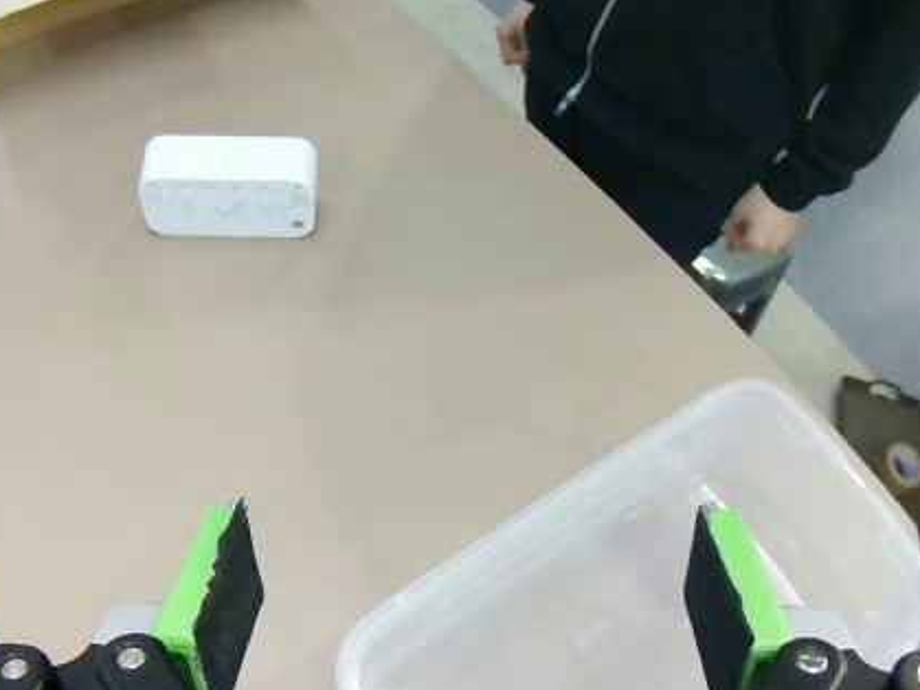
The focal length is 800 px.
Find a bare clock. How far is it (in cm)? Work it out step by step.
Pixel: (229, 187)
Edge pixels: (139, 184), (317, 189)
Apparent size = sqrt((317 - 139)^2 + (189 - 184)^2) = 178 px
True size ≈ 13.6 cm
Depth = focal length * true size / apparent size = 800 * 13.6 / 178 = 61.1 cm
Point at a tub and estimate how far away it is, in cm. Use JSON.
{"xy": [778, 475], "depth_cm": 48.7}
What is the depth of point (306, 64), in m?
0.774
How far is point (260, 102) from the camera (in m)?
0.734
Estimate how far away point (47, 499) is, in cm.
48.0
